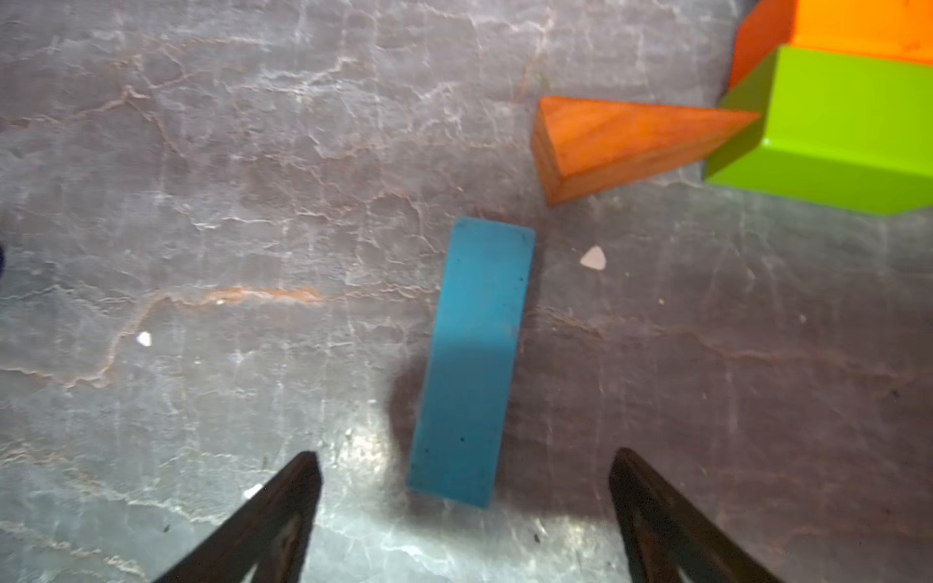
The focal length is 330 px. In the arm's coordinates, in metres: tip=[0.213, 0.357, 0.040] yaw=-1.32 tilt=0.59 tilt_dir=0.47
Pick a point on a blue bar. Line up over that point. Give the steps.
Blue bar: at (475, 361)
Where the gripper would land: (469, 452)
Gap right in the image ~ 0.002 m
Gap up in the image ~ 0.028 m
Image right, in the arm's axes = (cos(yaw), sin(yaw)) = (cos(-1.32), sin(-1.32)) = (0.248, -0.969)
Image up, in the arm's axes = (-sin(yaw), cos(yaw)) = (0.969, 0.248)
Move = gap right * image right + gap up * image up = 0.002 * (0.248, -0.969) + 0.028 * (0.969, 0.248) = (0.028, 0.005) m
New position = tip + move = (0.213, 0.357) + (0.028, 0.005) = (0.241, 0.362) m
Distance to move = sqrt(0.028**2 + 0.005**2) = 0.028 m
Lined up already (within 0.02 m)? 0.028 >= 0.02, so no
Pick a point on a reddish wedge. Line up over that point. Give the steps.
Reddish wedge: at (622, 144)
Where the gripper would land: (469, 452)
Gap right in the image ~ 0.048 m
Gap up in the image ~ 0.090 m
Image right, in the arm's axes = (cos(yaw), sin(yaw)) = (cos(-1.32), sin(-1.32)) = (0.248, -0.969)
Image up, in the arm's axes = (-sin(yaw), cos(yaw)) = (0.969, 0.248)
Move = gap right * image right + gap up * image up = 0.048 * (0.248, -0.969) + 0.090 * (0.969, 0.248) = (0.099, -0.024) m
New position = tip + move = (0.213, 0.357) + (0.099, -0.024) = (0.312, 0.333) m
Distance to move = sqrt(0.099**2 + (-0.024)**2) = 0.102 m
Lined up already (within 0.02 m)? 0.102 >= 0.02, so no
